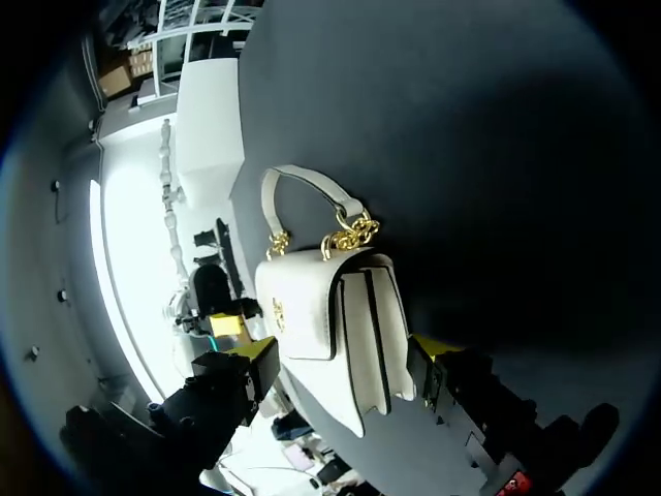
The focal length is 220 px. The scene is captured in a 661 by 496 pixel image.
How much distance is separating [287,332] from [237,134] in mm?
399

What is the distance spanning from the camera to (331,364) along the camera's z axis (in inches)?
4.81

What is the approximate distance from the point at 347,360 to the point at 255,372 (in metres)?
0.05

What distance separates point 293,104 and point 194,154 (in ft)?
0.88

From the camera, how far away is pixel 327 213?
0.605ft

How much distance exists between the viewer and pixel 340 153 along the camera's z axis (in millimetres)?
149

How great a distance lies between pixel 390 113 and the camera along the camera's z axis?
104 millimetres

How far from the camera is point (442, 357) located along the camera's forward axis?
77mm

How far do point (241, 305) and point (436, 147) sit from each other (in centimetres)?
35.4

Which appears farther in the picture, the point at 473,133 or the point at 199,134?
the point at 199,134

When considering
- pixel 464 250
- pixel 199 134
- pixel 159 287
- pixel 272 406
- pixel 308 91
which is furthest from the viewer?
pixel 272 406

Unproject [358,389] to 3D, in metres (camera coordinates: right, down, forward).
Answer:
(0.011, 0.084, 0.120)

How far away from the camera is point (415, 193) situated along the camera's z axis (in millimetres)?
110

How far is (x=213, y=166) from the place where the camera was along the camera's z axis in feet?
1.14

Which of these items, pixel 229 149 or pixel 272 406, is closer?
pixel 229 149

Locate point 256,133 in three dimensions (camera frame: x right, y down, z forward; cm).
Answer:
(-13.7, -19.7, 29.3)

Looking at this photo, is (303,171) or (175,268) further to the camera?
(175,268)

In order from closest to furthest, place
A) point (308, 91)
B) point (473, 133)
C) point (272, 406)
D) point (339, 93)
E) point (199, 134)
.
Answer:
point (473, 133) < point (339, 93) < point (308, 91) < point (199, 134) < point (272, 406)

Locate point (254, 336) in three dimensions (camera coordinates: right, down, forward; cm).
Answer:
(-104.0, 95.3, 233.4)

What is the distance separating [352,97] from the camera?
0.398 ft

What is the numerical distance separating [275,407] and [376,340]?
12.117 ft

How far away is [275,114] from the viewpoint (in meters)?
0.22
